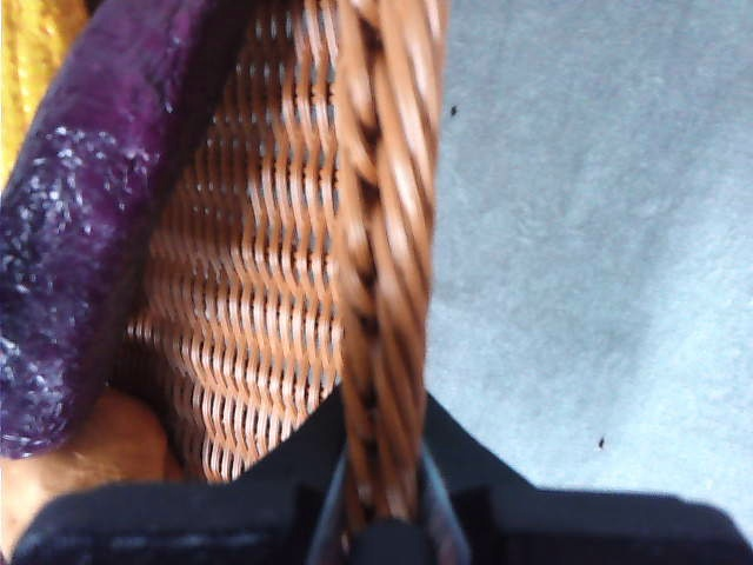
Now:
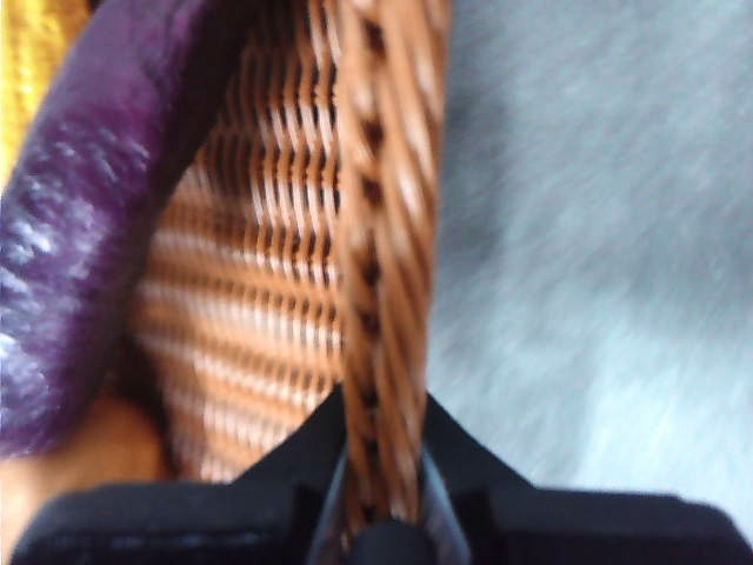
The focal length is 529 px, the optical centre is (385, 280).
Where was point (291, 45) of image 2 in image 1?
moved
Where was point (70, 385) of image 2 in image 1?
moved
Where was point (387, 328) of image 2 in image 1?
moved
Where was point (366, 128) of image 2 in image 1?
moved
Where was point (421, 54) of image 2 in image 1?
moved
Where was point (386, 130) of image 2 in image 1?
moved
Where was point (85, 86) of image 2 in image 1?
moved
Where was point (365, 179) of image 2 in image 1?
moved
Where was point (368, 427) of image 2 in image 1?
on the gripper
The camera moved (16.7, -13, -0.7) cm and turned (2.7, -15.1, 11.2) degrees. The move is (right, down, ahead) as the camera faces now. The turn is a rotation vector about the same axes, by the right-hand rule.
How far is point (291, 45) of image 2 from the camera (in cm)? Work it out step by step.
In image 1: it moved, so can't triangulate
Estimated depth ≈ 13.5 cm
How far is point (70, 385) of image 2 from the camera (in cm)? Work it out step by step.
In image 1: it moved, so can't triangulate
Estimated depth ≈ 13.4 cm
